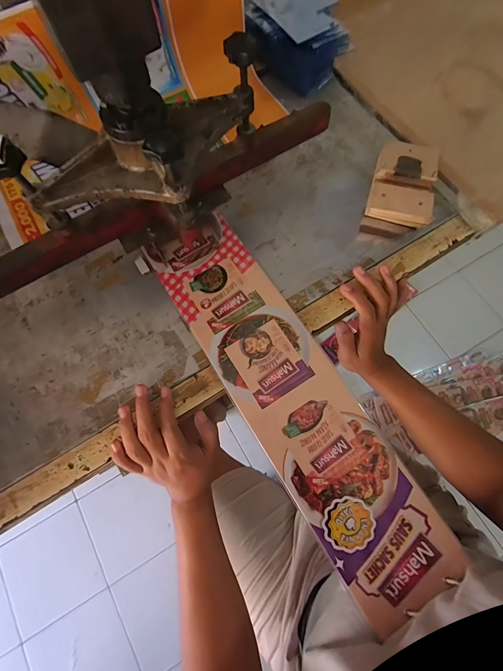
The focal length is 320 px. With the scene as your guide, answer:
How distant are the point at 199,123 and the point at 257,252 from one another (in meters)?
0.166

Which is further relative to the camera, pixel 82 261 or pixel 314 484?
pixel 82 261

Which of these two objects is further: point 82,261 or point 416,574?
point 82,261

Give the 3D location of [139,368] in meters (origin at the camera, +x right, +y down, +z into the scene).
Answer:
(-0.139, 0.041, 0.400)

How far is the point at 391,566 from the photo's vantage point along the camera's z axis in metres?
0.339

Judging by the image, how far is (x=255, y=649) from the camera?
1.295 ft

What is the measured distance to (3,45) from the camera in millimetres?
405

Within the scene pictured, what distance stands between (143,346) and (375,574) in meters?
0.364

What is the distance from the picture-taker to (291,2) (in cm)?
53.3

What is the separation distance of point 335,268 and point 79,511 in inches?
49.79

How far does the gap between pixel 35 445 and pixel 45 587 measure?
1.108 m

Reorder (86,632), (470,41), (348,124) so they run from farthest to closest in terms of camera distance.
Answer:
(86,632), (470,41), (348,124)

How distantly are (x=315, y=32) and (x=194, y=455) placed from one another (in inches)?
25.16

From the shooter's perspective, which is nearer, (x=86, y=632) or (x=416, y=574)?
(x=416, y=574)

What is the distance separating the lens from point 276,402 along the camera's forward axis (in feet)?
1.258

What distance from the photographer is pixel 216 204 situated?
434 mm

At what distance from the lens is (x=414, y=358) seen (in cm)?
142.5

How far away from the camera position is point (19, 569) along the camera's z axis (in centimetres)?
110.3

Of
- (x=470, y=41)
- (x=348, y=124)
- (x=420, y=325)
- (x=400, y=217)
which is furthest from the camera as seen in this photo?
(x=420, y=325)

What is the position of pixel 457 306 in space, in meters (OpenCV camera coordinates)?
(0.983, -0.140, 1.530)

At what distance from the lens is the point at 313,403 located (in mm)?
384

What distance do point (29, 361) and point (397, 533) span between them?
47.8 centimetres

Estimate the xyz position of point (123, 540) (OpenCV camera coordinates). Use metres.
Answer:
(-0.464, 0.745, 1.165)
